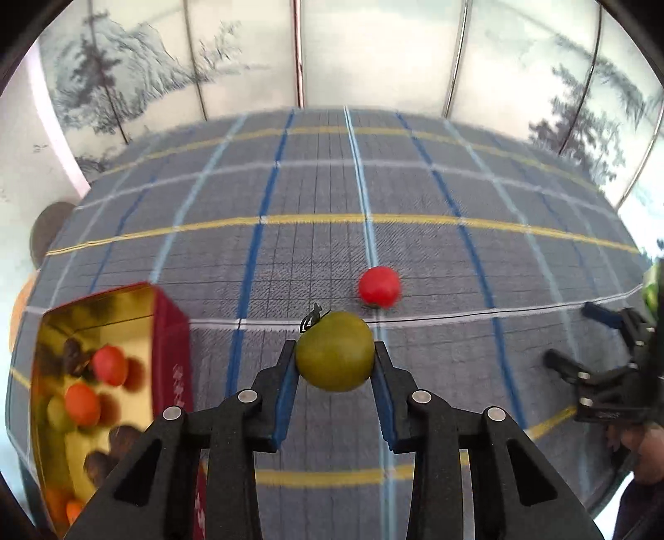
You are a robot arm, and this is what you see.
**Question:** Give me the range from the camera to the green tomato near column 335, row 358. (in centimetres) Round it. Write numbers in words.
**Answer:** ten centimetres

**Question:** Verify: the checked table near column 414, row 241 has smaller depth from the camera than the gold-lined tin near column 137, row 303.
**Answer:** no

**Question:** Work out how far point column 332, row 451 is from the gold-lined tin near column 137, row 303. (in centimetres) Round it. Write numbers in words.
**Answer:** eighteen centimetres

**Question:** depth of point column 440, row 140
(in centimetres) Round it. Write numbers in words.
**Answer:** thirty-six centimetres

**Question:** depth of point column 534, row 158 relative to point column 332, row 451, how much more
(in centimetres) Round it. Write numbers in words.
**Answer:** twenty-five centimetres

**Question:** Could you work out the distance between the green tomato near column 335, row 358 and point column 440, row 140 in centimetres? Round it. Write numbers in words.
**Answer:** forty-two centimetres

